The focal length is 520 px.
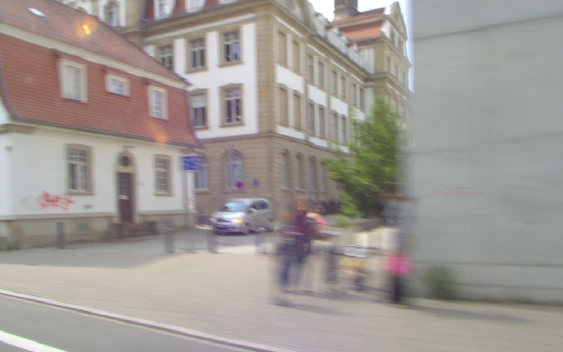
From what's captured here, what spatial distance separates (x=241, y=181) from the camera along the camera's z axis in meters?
35.7

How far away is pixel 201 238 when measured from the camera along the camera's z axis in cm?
2086

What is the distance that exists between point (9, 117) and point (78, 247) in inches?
191

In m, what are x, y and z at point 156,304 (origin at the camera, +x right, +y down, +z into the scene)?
(-2.07, 2.03, 8.25)

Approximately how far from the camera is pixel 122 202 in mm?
22935

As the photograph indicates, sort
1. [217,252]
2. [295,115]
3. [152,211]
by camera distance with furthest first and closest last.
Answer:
[295,115] → [152,211] → [217,252]

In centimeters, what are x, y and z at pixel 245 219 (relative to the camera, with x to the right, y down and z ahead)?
(-166, 188, 2330)

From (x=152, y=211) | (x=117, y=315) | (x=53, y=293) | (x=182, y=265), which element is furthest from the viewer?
(x=152, y=211)

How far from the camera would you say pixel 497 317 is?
6735 millimetres

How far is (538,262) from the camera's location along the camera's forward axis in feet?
24.4

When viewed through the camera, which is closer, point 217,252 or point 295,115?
point 217,252

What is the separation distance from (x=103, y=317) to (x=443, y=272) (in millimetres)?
5195

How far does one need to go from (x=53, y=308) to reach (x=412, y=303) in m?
5.73

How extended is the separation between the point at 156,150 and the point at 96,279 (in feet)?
48.6

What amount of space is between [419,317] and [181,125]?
22.1m

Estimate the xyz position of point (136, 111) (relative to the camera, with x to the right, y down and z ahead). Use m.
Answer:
(-6.86, -2.92, 24.12)

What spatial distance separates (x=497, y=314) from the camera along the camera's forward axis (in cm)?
690

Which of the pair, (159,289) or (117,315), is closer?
(117,315)

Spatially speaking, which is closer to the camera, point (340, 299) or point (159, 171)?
point (340, 299)

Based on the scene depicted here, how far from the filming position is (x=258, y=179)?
35.3 m

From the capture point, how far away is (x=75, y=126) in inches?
769

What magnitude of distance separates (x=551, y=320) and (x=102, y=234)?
1828cm

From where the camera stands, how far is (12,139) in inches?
696
